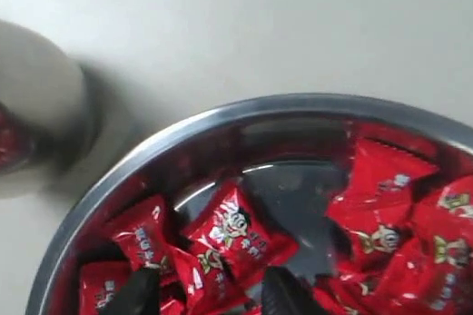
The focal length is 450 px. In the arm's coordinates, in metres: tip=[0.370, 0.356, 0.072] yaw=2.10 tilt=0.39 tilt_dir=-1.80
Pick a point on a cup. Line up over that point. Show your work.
Cup: at (24, 91)
Going straight down, the gripper lands at: (254, 244)
Gap right in the picture ≈ -0.074 m
Gap up in the picture ≈ 0.057 m
Picture right, in the arm's axes = (cos(yaw), sin(yaw)) = (cos(2.10), sin(2.10)) = (-0.505, 0.863)
Picture up, in the arm's axes = (-sin(yaw), cos(yaw)) = (-0.863, -0.505)
Move = gap right × picture right + gap up × picture up = -0.074 × (-0.505, 0.863) + 0.057 × (-0.863, -0.505) = (-0.012, -0.093) m
Target = tip + move = (0.370, 0.356) + (-0.012, -0.093) = (0.358, 0.263) m
Distance to move = √((-0.012)² + (-0.093)²) = 0.094 m
Lined up before the move (within 0.02 m)? 0.094 ≥ 0.02, so no
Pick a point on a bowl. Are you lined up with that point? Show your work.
Bowl: at (71, 243)
Going straight down, the gripper lands at: (254, 244)
Gap right in the picture ≈ -0.070 m
Gap up in the picture ≈ -0.001 m
Picture right, in the arm's axes = (cos(yaw), sin(yaw)) = (cos(2.10), sin(2.10)) = (-0.505, 0.863)
Picture up, in the arm's axes = (-sin(yaw), cos(yaw)) = (-0.863, -0.505)
Move = gap right × picture right + gap up × picture up = -0.070 × (-0.505, 0.863) + (-0.001) × (-0.863, -0.505) = (0.036, -0.060) m
Target = tip + move = (0.370, 0.356) + (0.036, -0.060) = (0.406, 0.296) m
Distance to move = √(0.036² + (-0.060)²) = 0.070 m
Lined up (within 0.02 m)? 0.070 ≥ 0.02, so no
